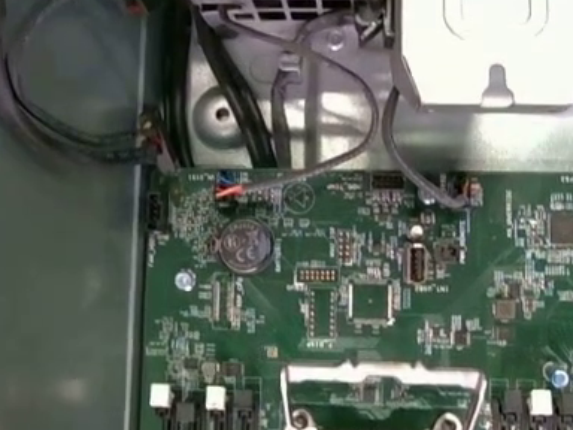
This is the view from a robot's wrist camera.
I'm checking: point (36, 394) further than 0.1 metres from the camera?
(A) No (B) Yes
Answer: B
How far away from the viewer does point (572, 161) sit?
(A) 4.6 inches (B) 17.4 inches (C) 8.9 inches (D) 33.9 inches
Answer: C
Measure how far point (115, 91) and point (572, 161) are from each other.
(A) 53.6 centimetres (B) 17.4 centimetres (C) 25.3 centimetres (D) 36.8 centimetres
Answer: B
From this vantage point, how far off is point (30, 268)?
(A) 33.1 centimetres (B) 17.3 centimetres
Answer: B
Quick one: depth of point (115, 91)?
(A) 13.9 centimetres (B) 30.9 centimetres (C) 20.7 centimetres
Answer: C
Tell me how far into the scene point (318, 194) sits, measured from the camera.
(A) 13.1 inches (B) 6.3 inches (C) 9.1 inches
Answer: C
